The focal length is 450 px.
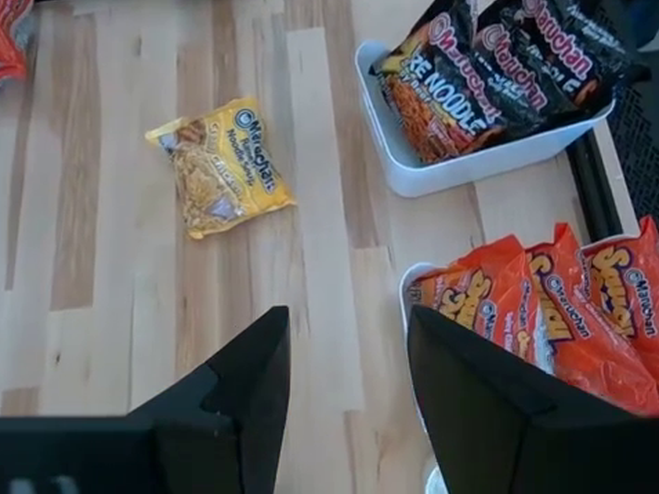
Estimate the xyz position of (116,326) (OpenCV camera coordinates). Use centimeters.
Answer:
(-21.3, 8.0, 43.6)

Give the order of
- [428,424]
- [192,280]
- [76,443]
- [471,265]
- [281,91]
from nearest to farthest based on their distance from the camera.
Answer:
[76,443], [428,424], [471,265], [192,280], [281,91]

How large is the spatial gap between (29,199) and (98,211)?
86mm

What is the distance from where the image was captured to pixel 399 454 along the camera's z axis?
39.2 cm

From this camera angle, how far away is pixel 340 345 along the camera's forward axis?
420 mm

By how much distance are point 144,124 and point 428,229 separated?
33.5cm

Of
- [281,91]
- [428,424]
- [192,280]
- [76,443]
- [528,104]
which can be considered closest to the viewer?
[76,443]

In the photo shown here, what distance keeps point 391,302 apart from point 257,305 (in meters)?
0.129

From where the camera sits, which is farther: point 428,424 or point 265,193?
point 265,193

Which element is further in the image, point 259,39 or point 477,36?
point 259,39

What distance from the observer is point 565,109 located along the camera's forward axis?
1.277 feet

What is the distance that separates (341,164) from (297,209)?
0.067 metres

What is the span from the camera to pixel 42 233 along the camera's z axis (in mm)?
466

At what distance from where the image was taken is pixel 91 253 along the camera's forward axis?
18.03 inches

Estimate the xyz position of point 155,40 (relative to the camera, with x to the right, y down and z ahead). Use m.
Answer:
(-0.211, -0.249, 0.528)

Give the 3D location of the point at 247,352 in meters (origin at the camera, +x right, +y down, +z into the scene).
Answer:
(-0.014, 0.019, 0.078)

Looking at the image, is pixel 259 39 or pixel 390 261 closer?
pixel 390 261

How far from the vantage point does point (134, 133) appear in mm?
494

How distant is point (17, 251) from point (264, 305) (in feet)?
0.917

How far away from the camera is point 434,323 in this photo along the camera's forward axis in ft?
0.309

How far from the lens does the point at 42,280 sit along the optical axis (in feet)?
1.484

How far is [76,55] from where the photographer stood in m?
0.527

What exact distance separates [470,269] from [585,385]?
0.364 feet
